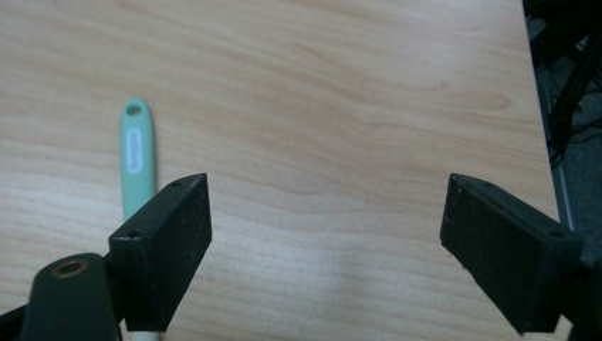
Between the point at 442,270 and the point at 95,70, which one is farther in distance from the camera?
the point at 95,70

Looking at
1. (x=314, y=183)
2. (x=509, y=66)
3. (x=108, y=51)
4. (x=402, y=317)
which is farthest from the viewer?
(x=509, y=66)

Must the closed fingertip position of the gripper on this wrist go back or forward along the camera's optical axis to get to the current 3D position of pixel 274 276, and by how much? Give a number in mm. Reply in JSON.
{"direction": "forward", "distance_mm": 21}

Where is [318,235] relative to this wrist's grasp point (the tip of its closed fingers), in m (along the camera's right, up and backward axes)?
(0.000, -0.021, -0.031)

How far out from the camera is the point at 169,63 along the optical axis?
175 millimetres

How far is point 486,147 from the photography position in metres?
0.177

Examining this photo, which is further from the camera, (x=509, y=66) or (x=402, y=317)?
(x=509, y=66)

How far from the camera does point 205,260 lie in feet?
0.435

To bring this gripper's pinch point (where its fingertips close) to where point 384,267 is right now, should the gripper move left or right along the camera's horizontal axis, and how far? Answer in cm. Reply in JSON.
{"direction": "right", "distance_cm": 2.9}

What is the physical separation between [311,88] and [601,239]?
1.017 m

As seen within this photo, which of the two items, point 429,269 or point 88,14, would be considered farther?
point 88,14

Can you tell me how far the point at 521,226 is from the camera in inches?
2.68

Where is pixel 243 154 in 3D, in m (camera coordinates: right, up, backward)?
(-0.028, 0.009, -0.156)

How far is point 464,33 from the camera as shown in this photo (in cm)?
21.8

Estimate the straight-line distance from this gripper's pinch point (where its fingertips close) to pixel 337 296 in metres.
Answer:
0.051

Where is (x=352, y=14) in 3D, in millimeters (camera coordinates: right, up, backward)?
(37, 107, -211)

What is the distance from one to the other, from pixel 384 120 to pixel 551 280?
4.85 inches

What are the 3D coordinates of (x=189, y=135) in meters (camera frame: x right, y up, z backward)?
(-0.056, 0.018, -0.157)

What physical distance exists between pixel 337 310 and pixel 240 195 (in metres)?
0.067

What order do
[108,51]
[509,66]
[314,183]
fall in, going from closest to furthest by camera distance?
[314,183] → [108,51] → [509,66]

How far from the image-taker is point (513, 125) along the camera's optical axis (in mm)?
186

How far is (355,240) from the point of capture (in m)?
0.144

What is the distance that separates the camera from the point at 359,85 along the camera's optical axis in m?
0.184

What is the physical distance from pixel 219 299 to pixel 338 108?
0.377 ft

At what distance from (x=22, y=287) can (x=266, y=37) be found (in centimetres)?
17.2

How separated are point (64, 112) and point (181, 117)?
5.7 centimetres

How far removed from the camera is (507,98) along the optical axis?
195 millimetres
